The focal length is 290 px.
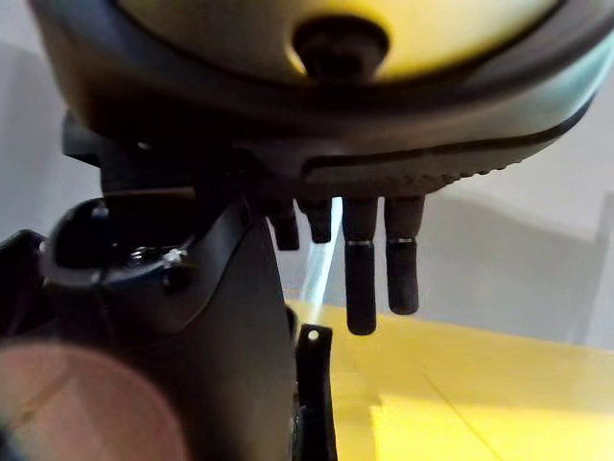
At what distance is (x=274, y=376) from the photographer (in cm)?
7.5

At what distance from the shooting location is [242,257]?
0.06 meters

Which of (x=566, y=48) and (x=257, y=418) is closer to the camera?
(x=566, y=48)

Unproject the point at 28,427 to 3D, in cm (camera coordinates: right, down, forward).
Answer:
(-7.5, 5.1, 7.4)

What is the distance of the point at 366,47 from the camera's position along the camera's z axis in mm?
47

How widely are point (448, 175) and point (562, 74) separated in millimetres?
25

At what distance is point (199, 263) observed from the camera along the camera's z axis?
5.4cm

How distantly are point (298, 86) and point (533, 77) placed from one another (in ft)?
0.14

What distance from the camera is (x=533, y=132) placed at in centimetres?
6.0

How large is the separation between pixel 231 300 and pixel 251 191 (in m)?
0.02

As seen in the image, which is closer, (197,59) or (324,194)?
(197,59)

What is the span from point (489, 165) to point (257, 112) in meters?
0.05

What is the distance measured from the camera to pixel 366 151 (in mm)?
57

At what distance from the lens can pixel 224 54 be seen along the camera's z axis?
48 mm

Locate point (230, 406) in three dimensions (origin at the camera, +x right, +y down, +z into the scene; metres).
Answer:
(-0.018, 0.037, 0.063)

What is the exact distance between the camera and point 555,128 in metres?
0.06

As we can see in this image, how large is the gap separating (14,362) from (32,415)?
0.02 m

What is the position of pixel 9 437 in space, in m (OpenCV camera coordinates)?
(-0.080, 0.054, 0.073)

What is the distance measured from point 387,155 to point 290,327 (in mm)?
65

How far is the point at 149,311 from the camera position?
49 mm

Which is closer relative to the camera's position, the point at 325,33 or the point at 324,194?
the point at 325,33
